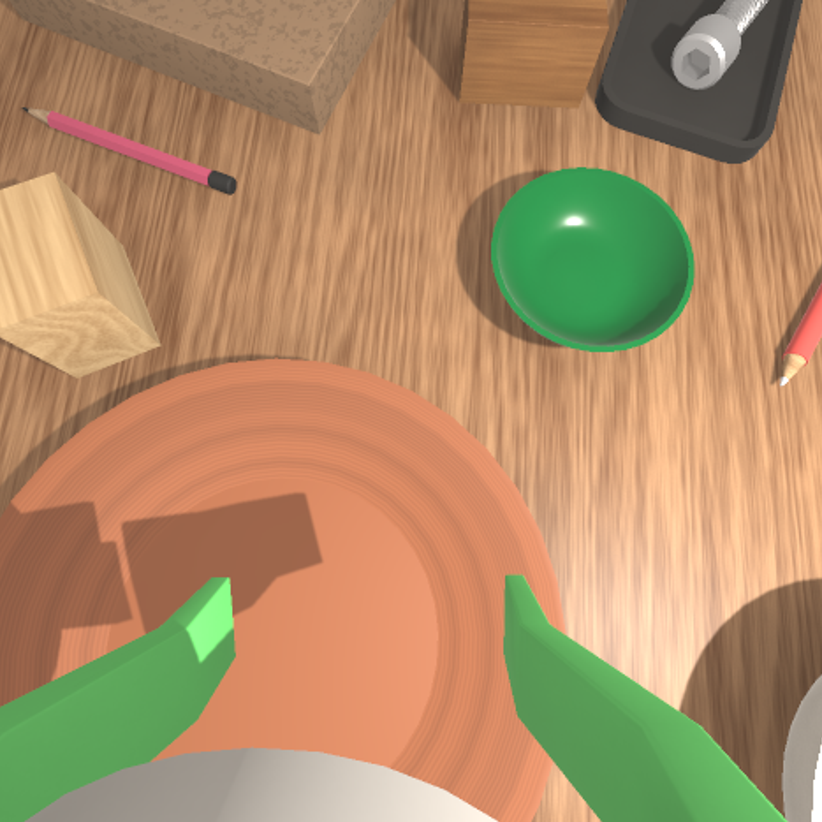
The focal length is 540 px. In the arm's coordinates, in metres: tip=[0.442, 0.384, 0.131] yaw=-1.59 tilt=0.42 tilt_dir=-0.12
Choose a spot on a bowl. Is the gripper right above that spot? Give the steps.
Bowl: pixel (592, 259)
Where the gripper would land: (385, 591)
Error right in the picture ≈ 0.109 m
Error up in the picture ≈ 0.169 m
Picture right, in the arm's axes = (cos(yaw), sin(yaw)) = (cos(-1.59), sin(-1.59)) = (-0.019, -1.000)
Picture up, in the arm's axes = (-sin(yaw), cos(yaw)) = (1.000, -0.019)
Move = error right · picture right + error up · picture up = 0.109 · (-0.019, -1.000) + 0.169 · (1.000, -0.019) = (0.167, -0.112) m
Goal = tip + move = (0.442, 0.384) + (0.167, -0.112) = (0.609, 0.272) m
Distance to move = √(0.167² + (-0.112)²) = 0.201 m
Lined up (within 0.02 m)? 0.201 ≥ 0.02, so no
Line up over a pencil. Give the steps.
Pencil: pixel (138, 150)
Where the gripper would land: (385, 591)
Error right in the picture ≈ -0.133 m
Error up in the picture ≈ 0.226 m
Picture right, in the arm's axes = (cos(yaw), sin(yaw)) = (cos(-1.59), sin(-1.59)) = (-0.019, -1.000)
Picture up, in the arm's axes = (-sin(yaw), cos(yaw)) = (1.000, -0.019)
Move = error right · picture right + error up · picture up = -0.133 · (-0.019, -1.000) + 0.226 · (1.000, -0.019) = (0.229, 0.129) m
Goal = tip + move = (0.442, 0.384) + (0.229, 0.129) = (0.671, 0.513) m
Distance to move = √(0.229² + 0.129²) = 0.263 m
Lined up before moving (within 0.02 m)? 0.263 ≥ 0.02, so no
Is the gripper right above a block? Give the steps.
Block: pixel (53, 277)
Where the gripper would land: (385, 591)
Error right in the picture ≈ -0.131 m
Error up in the picture ≈ 0.125 m
Picture right, in the arm's axes = (cos(yaw), sin(yaw)) = (cos(-1.59), sin(-1.59)) = (-0.019, -1.000)
Picture up, in the arm's axes = (-sin(yaw), cos(yaw)) = (1.000, -0.019)
Move = error right · picture right + error up · picture up = -0.131 · (-0.019, -1.000) + 0.125 · (1.000, -0.019) = (0.127, 0.129) m
Goal = tip + move = (0.442, 0.384) + (0.127, 0.129) = (0.569, 0.513) m
Distance to move = √(0.127² + 0.129²) = 0.181 m
Lined up (within 0.02 m)? 0.181 ≥ 0.02, so no
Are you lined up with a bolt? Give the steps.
Bolt: pixel (713, 43)
Where the gripper would land: (385, 591)
Error right in the picture ≈ 0.176 m
Error up in the picture ≈ 0.283 m
Picture right, in the arm's axes = (cos(yaw), sin(yaw)) = (cos(-1.59), sin(-1.59)) = (-0.019, -1.000)
Picture up, in the arm's axes = (-sin(yaw), cos(yaw)) = (1.000, -0.019)
Move = error right · picture right + error up · picture up = 0.176 · (-0.019, -1.000) + 0.283 · (1.000, -0.019) = (0.280, -0.181) m
Goal = tip + move = (0.442, 0.384) + (0.280, -0.181) = (0.722, 0.203) m
Distance to move = √(0.280² + (-0.181)²) = 0.333 m
Lined up (within 0.02 m)? 0.333 ≥ 0.02, so no
